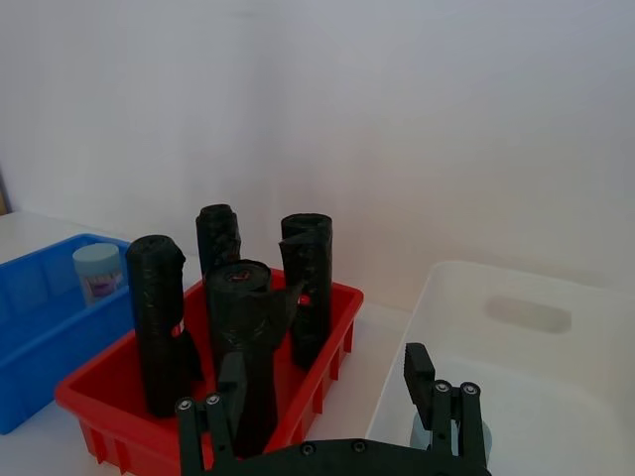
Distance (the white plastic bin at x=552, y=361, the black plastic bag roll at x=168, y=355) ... 0.366 meters.
